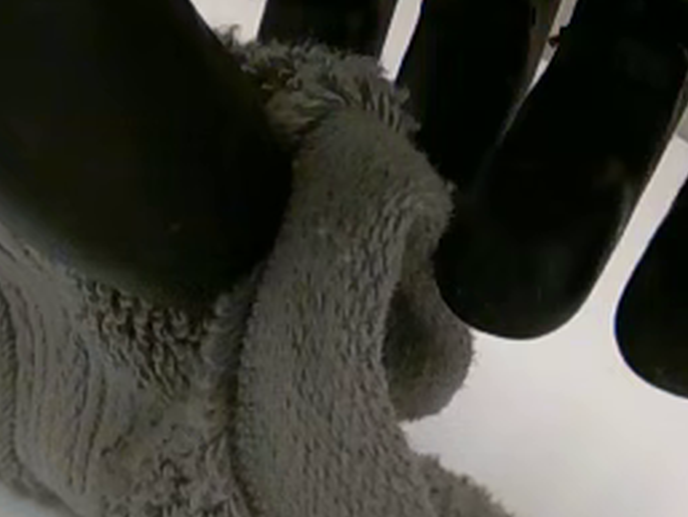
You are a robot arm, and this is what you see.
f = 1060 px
At what distance from the camera does the point at x=493, y=357 appear? Answer in a sentence.
That's 37.1 cm.
Camera distance of the point at x=491, y=379? Tell me briefly.
Looks like 36.1 cm.
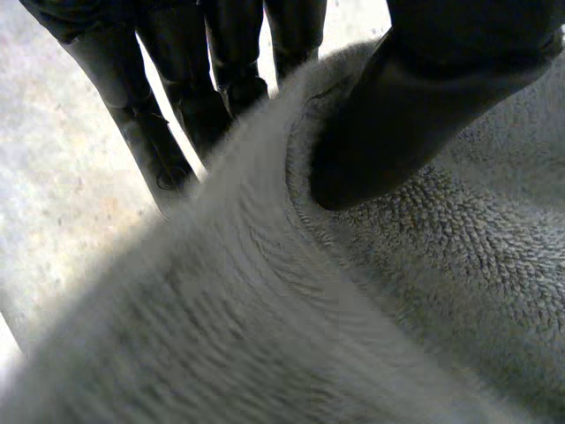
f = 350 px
At what distance from the camera does the point at x=89, y=101 appear? Answer in a sentence.
That's 70.7 cm.
Camera distance of the point at x=43, y=196? Tell me briefly.
Looks like 68.8 cm.
